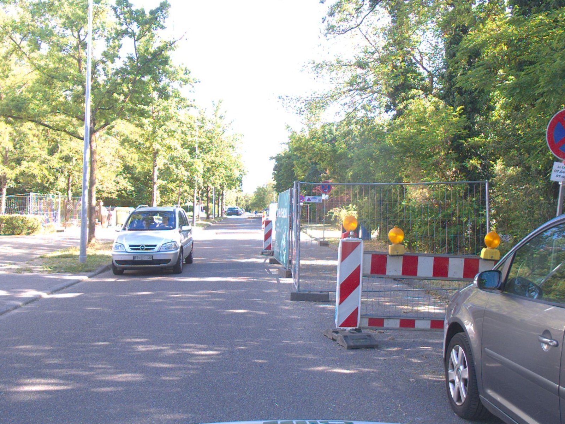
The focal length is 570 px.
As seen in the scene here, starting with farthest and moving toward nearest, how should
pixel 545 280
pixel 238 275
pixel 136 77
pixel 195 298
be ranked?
pixel 136 77, pixel 238 275, pixel 195 298, pixel 545 280

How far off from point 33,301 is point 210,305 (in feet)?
10.4

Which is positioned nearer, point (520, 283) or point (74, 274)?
point (520, 283)

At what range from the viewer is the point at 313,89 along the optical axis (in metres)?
24.7

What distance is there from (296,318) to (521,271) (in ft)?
16.1

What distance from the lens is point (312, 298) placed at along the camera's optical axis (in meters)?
9.93

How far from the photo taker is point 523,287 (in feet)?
12.2

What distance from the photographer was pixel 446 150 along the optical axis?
14.8m

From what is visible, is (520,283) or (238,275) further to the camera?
(238,275)

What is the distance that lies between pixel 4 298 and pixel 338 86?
18.9 m

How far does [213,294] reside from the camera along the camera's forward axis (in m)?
10.5

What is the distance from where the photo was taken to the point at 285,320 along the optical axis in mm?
8042

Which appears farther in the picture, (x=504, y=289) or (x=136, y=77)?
(x=136, y=77)

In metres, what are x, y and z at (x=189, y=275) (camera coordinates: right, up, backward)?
(-2.25, -1.45, -13.77)

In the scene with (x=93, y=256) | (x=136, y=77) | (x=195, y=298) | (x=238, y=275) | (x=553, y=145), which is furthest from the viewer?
(x=136, y=77)

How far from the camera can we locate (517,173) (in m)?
11.5

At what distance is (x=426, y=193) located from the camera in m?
16.5

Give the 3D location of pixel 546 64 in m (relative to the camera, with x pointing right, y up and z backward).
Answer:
(3.35, 1.79, -7.25)

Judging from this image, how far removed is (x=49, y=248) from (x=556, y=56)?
18.1 meters

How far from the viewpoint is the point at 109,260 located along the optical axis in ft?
54.6

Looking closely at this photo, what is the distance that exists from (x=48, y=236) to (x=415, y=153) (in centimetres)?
1849

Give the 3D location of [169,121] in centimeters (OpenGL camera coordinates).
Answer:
(-637, 486, -3197)

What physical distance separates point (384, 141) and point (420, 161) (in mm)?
2494
